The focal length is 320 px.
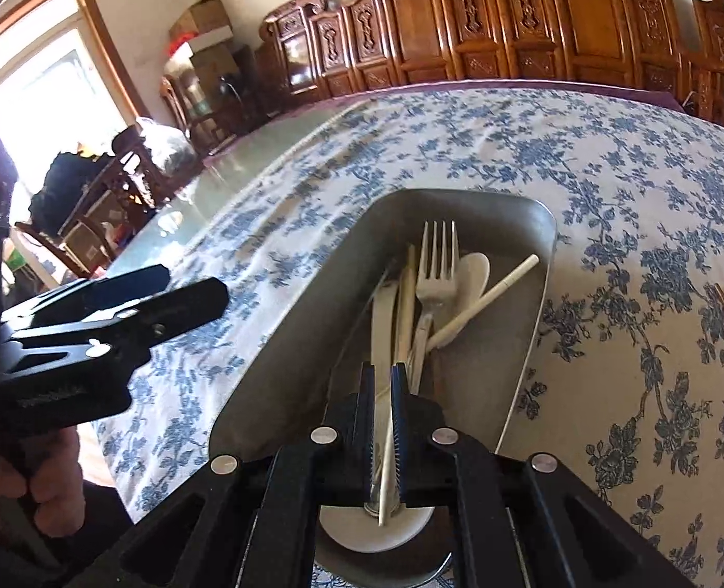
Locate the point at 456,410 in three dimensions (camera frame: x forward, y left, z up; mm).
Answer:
(156, -49, -62)

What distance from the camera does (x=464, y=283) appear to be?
0.19 metres

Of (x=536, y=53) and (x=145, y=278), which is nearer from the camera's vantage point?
(x=145, y=278)

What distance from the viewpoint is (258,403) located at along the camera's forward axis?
15.4 cm

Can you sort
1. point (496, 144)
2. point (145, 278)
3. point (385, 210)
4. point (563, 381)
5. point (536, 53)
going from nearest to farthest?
point (563, 381)
point (145, 278)
point (385, 210)
point (496, 144)
point (536, 53)

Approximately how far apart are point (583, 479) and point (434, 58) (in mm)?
1395

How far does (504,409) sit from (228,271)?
0.30 meters

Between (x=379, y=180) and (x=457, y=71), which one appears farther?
(x=457, y=71)

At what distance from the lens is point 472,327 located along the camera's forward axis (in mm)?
184

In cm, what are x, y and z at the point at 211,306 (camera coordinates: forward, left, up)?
(12.6, 6.5, -0.5)

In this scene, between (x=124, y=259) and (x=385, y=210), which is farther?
(x=124, y=259)

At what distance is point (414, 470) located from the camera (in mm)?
69

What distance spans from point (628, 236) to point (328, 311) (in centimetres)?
23.3

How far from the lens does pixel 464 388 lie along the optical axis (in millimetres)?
162

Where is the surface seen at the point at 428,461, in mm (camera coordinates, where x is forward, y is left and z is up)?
(72, -16, -43)

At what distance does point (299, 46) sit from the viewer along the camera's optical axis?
130.7 cm

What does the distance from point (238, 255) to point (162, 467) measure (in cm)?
23.7

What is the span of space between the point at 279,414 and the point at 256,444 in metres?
0.02

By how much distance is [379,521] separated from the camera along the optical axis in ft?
0.35

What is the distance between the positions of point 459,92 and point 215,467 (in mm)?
668

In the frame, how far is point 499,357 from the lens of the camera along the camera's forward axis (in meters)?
0.17

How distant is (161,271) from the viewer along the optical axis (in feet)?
0.59

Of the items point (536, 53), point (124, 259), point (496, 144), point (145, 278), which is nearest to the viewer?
point (145, 278)
